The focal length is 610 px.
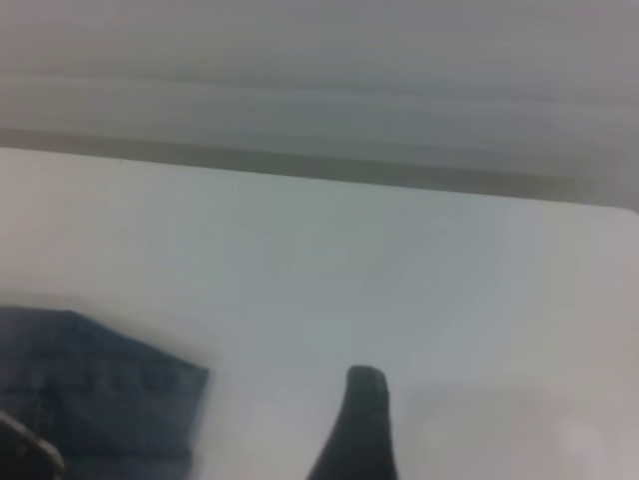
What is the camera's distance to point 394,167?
692 millimetres

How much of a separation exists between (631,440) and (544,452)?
0.233 feet

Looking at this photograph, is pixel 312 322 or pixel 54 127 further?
pixel 54 127

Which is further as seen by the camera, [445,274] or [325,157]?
[325,157]

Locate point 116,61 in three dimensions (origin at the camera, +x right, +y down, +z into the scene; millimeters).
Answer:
(-184, -171, 568)

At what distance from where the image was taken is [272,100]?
1.963ft

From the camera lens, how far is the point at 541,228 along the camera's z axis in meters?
0.560

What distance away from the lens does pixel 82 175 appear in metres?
0.599

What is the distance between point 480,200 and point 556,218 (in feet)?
0.228

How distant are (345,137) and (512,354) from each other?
0.277 m

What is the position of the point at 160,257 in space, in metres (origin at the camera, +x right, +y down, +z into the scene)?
(-0.144, 0.011, 0.566)

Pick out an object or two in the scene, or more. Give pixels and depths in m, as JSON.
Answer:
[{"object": "pants", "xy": [91, 401], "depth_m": 0.490}]

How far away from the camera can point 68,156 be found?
61.1cm

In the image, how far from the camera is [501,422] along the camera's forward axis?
19.86 inches

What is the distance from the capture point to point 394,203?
1.888 feet

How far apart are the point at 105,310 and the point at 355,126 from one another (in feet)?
0.991

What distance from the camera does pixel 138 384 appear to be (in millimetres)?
496
